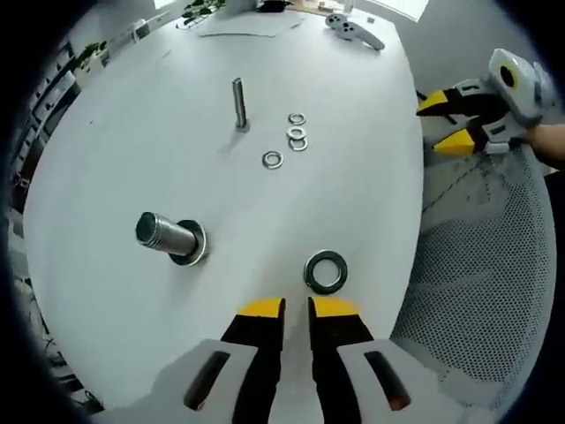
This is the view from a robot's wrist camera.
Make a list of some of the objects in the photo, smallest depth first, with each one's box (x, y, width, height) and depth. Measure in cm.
1. thin metal bolt: [136, 212, 62, 43], 7.8 cm
2. black metal washer: [169, 220, 38, 46], 12.8 cm
3. black metal washer: [304, 250, 44, 45], 14.1 cm
4. thin metal bolt: [232, 78, 17, 54], 16.7 cm
5. small silver washer: [262, 151, 21, 19], 16.8 cm
6. small silver washer: [289, 138, 19, 14], 17.8 cm
7. small silver washer: [287, 126, 19, 14], 18.3 cm
8. small silver washer: [288, 112, 17, 13], 18.8 cm

